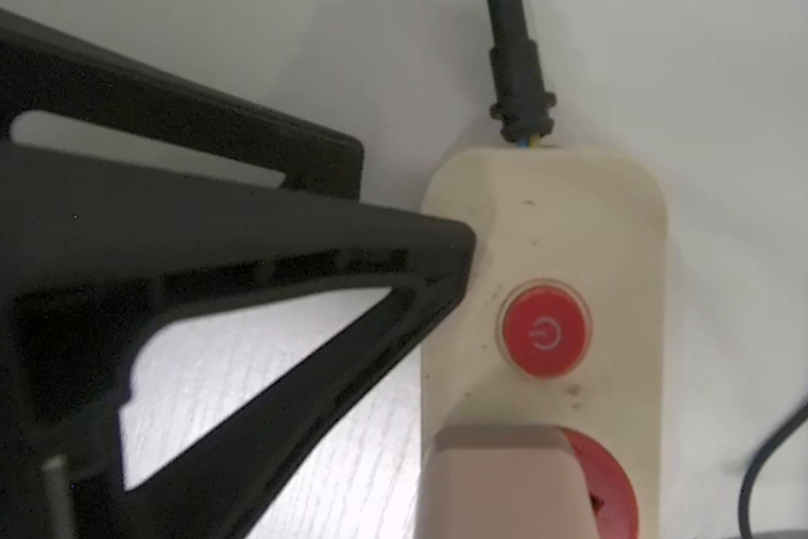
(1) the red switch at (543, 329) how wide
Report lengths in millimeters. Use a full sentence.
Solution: The estimated width of the red switch at (543, 329) is 17 mm.
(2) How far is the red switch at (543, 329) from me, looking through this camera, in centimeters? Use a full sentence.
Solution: The distance from the camera to the red switch at (543, 329) is 14 cm.
